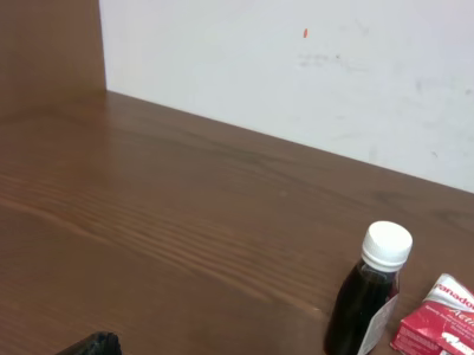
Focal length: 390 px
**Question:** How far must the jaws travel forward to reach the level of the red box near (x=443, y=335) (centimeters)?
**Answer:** Roughly 14.6 cm.

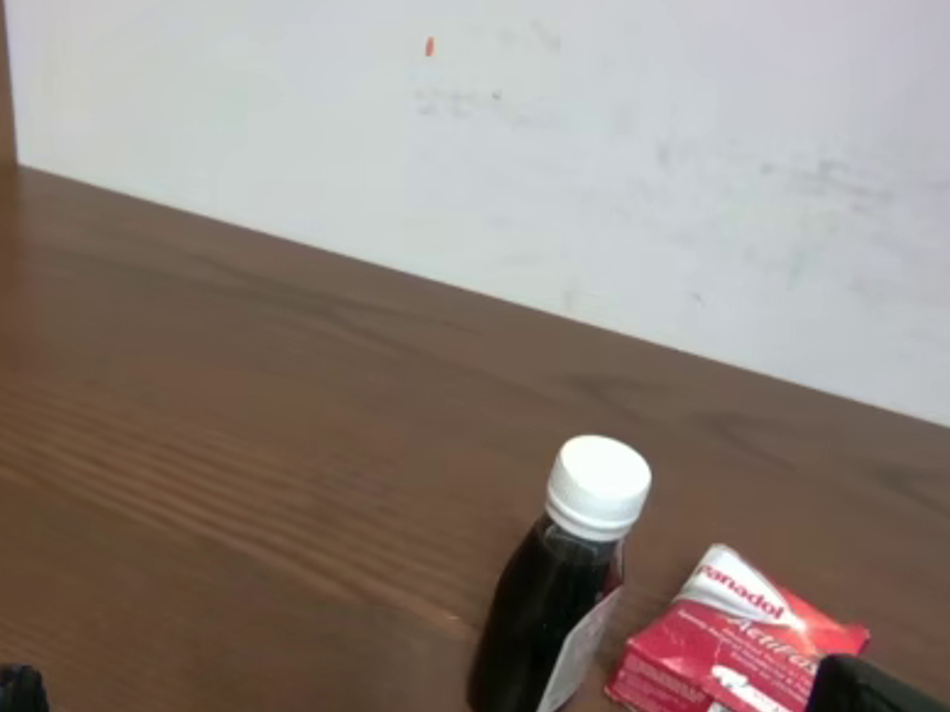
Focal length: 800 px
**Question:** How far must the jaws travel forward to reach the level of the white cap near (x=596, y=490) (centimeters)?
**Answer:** Roughly 13.5 cm.

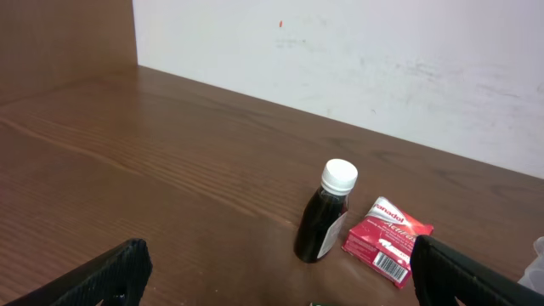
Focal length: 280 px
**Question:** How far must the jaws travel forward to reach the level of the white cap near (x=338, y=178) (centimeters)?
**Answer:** Roughly 13.5 cm.

